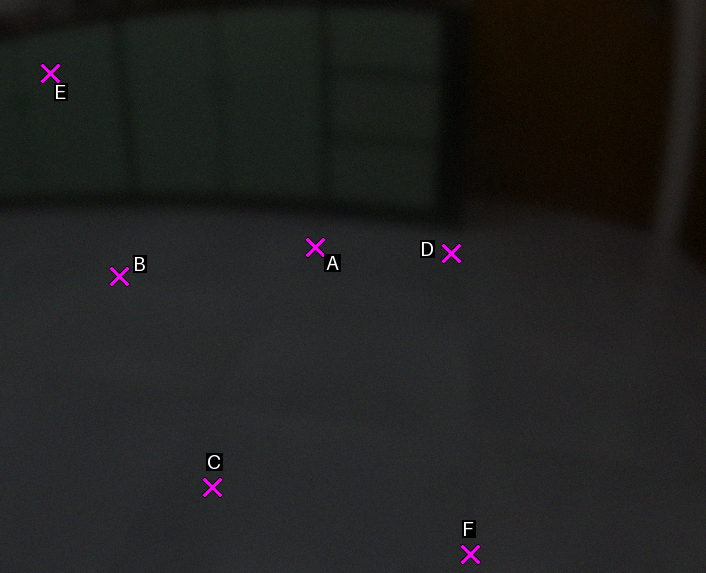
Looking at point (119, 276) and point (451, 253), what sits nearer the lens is point (119, 276).
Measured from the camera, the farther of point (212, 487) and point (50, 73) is point (50, 73).
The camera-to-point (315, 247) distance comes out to 1.81m.
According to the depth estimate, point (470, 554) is 0.79m from the camera.
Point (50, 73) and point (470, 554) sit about 2.11m from each other.
